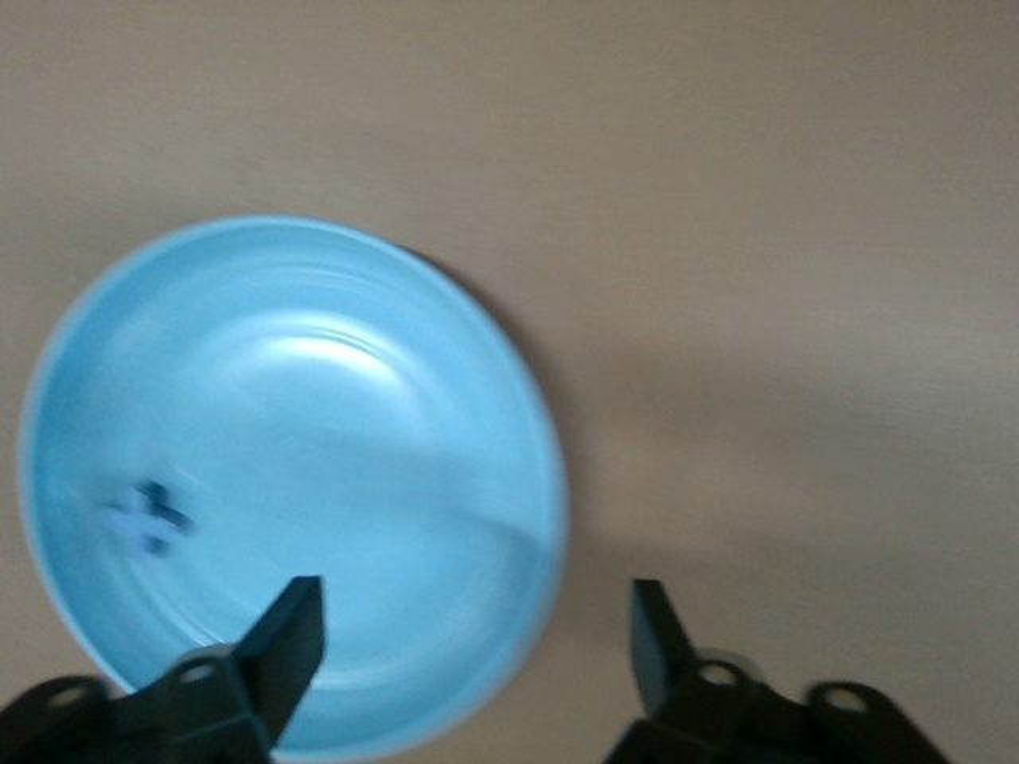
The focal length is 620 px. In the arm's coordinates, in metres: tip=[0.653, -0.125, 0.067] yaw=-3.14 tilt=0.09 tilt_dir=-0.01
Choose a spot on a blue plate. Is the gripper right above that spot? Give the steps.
Blue plate: pixel (398, 398)
Spot straight below the gripper: (500, 548)
Error right in the image ≈ -0.037 m
Error up in the image ≈ 0.054 m
Image right, in the arm's axes = (cos(yaw), sin(yaw)) = (cos(-3.14), sin(-3.14)) = (-1.000, -0.002)
Image up, in the arm's axes = (-sin(yaw), cos(yaw)) = (0.002, -1.000)
Move = error right × image right + error up × image up = -0.037 × (-1.000, -0.002) + 0.054 × (0.002, -1.000) = (0.037, -0.054) m
Goal = tip + move = (0.653, -0.125) + (0.037, -0.054) = (0.690, -0.179) m
Length of the move = √(0.037² + (-0.054)²) = 0.065 m
Lined up (within 0.02 m)? 0.065 ≥ 0.02, so no
